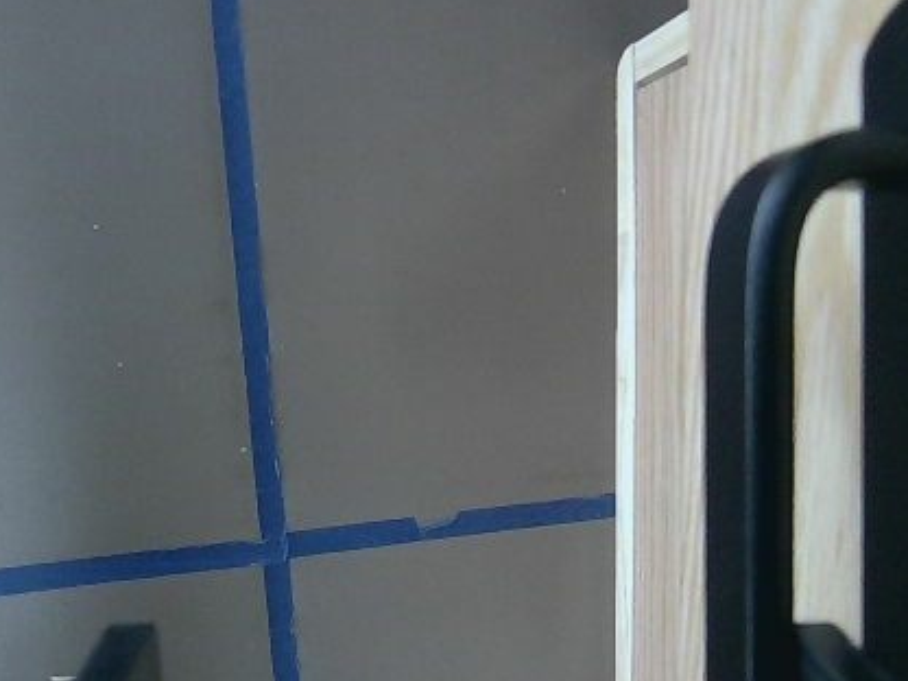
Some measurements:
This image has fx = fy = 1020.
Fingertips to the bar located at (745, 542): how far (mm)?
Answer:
47 millimetres
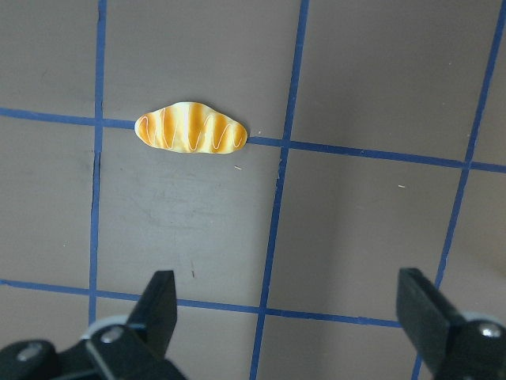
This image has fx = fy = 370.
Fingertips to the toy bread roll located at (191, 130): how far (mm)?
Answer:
314 millimetres
